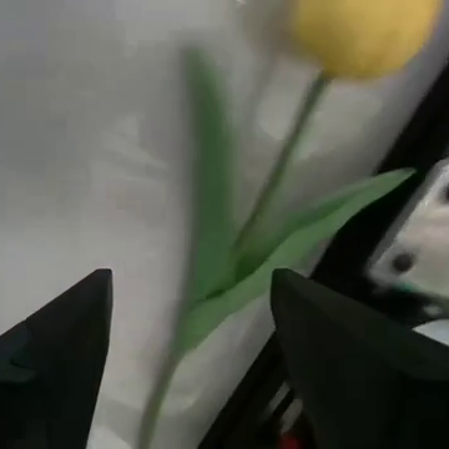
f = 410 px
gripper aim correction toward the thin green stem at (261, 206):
right: 2.5 centimeters / up: 0.8 centimeters
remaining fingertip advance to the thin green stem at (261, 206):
4.8 centimeters
